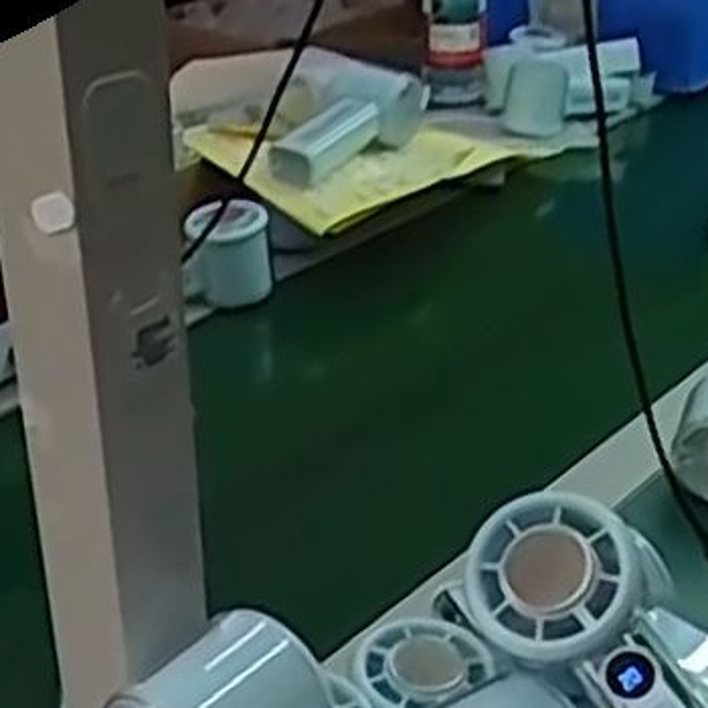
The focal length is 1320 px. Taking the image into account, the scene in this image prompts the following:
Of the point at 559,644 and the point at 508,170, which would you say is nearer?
the point at 559,644

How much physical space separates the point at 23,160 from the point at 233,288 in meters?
0.553

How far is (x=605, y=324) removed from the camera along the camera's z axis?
1.111 m

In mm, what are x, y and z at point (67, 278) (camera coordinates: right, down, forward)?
(-81, -21, 372)

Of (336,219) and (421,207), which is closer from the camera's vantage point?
(336,219)

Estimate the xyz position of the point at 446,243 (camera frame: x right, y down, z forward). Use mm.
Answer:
(78, -93, 1131)

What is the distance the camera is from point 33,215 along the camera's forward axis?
0.369 metres

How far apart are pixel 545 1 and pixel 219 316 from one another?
61.7cm

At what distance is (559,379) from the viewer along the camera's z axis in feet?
3.650

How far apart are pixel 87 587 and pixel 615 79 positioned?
97.7cm

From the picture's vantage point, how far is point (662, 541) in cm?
64.1

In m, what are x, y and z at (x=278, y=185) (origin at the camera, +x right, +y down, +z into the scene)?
(-0.054, -0.118, 0.940)

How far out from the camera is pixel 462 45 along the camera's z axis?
1.302 metres

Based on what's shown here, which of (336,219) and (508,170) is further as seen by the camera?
(508,170)

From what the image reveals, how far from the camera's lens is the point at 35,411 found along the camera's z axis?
408mm

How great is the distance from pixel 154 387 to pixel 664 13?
1000mm

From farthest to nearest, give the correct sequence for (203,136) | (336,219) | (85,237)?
(203,136) → (336,219) → (85,237)

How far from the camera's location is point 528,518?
45.0cm

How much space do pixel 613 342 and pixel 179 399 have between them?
747 mm

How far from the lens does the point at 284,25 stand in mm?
2750

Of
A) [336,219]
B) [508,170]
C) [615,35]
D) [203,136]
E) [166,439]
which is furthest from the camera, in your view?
[615,35]

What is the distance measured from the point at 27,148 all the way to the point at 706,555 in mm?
383

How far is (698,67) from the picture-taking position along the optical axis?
1311mm
